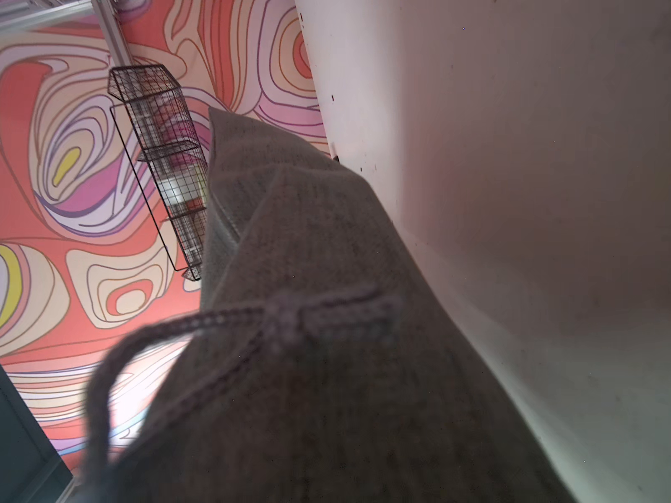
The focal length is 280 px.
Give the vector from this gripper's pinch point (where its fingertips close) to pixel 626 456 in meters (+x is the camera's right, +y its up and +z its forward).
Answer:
(0.119, -0.025, 0.023)

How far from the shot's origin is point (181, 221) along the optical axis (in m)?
0.576

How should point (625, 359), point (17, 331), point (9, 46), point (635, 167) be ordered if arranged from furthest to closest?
point (17, 331) > point (9, 46) > point (625, 359) > point (635, 167)

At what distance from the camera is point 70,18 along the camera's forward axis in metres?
0.542

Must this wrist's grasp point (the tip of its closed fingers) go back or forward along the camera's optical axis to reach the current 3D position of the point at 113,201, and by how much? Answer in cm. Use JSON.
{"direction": "forward", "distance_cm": 53.7}

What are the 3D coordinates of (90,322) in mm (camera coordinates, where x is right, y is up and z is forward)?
(-626, -170, 681)

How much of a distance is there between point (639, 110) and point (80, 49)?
871mm

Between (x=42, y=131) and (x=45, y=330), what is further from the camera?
(x=45, y=330)

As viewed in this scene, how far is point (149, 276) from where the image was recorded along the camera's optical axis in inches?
26.73

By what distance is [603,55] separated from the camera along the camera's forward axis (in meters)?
0.086

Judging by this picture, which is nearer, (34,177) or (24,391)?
(34,177)

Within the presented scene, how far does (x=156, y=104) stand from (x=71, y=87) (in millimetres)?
196

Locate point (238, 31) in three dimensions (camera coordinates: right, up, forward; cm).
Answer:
(-21.3, 44.8, 60.0)

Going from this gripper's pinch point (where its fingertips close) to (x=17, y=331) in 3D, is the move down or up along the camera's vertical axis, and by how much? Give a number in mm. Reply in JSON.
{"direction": "down", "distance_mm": 137}

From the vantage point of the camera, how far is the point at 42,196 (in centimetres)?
60.7

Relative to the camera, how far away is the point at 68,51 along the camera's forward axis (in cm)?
56.2

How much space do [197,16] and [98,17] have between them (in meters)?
0.189

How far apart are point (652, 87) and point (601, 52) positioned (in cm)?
1.7

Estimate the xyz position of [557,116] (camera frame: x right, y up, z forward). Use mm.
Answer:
(78, 44, 104)

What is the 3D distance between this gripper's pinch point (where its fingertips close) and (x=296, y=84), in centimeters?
68.4

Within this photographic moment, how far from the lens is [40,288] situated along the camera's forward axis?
64.5cm

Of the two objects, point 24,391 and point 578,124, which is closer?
point 578,124

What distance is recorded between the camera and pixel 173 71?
600mm

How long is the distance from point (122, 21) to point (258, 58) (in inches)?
11.35

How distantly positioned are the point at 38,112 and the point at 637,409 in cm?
95.2

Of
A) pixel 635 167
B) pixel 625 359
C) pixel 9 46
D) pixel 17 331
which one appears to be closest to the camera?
pixel 635 167

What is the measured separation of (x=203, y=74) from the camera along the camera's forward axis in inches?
24.02
